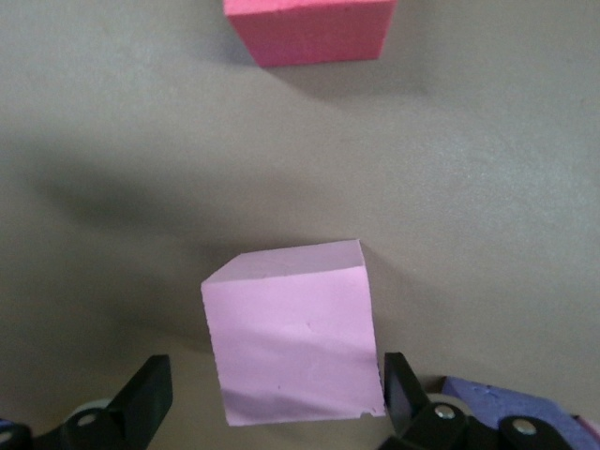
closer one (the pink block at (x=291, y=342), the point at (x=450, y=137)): pink block at (x=291, y=342)
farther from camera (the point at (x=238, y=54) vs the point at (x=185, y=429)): point at (x=185, y=429)
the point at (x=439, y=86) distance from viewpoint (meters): 0.175
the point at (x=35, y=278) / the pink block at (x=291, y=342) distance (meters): 0.169
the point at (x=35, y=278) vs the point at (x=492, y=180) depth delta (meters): 0.030
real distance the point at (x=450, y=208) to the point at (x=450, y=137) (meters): 0.035
